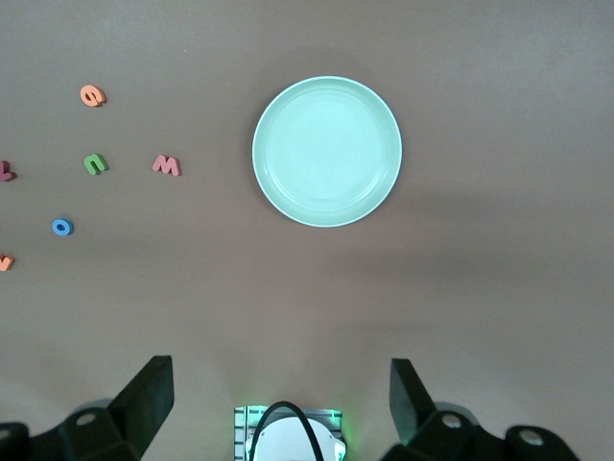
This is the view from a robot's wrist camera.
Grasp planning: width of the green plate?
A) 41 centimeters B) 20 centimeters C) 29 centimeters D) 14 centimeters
B)
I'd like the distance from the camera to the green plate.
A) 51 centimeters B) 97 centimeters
A)
